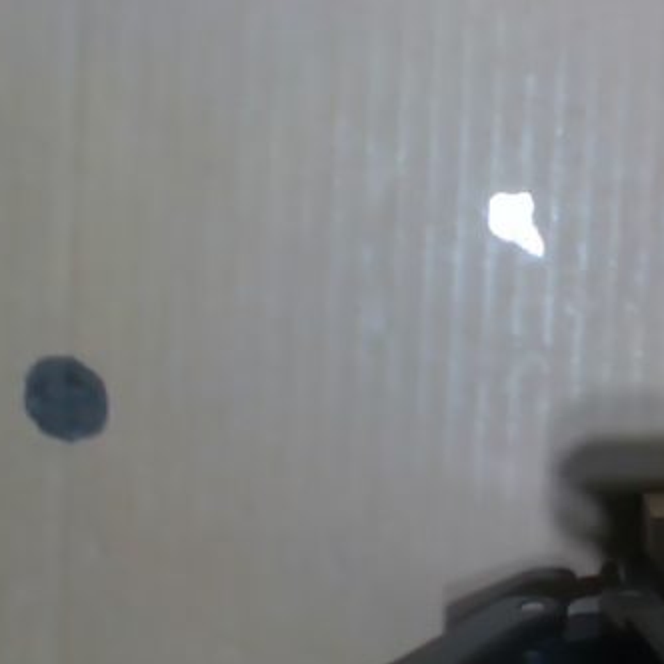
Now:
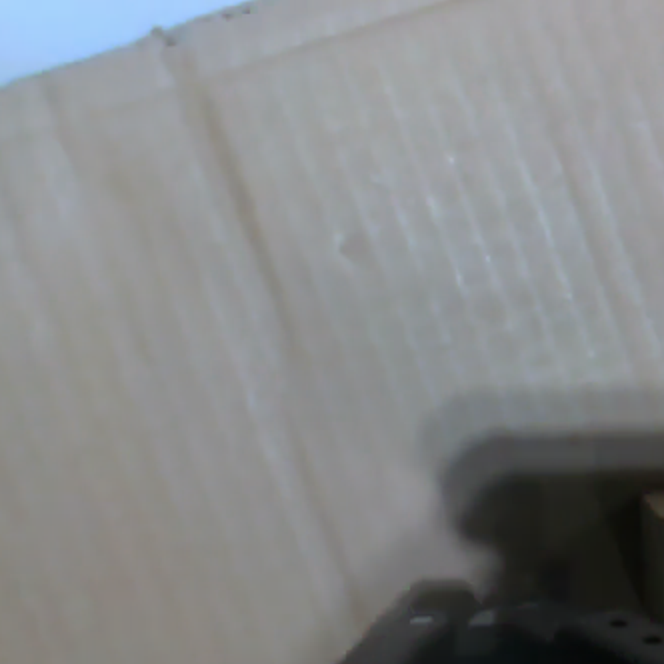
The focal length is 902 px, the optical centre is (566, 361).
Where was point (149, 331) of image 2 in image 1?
out of view
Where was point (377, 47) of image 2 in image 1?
out of view
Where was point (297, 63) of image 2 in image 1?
out of view
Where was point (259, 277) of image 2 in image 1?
out of view
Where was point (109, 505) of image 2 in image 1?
out of view
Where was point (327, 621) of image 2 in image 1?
out of view
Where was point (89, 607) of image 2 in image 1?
out of view
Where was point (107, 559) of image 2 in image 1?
out of view
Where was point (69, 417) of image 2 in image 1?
out of view
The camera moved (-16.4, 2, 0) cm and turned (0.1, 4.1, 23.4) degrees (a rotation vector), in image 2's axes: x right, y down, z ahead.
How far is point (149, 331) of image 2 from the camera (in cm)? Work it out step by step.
In image 1: out of view, so can't triangulate
Depth ≈ 20.9 cm
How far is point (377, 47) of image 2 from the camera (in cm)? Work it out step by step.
In image 1: out of view, so can't triangulate
Depth ≈ 21.3 cm
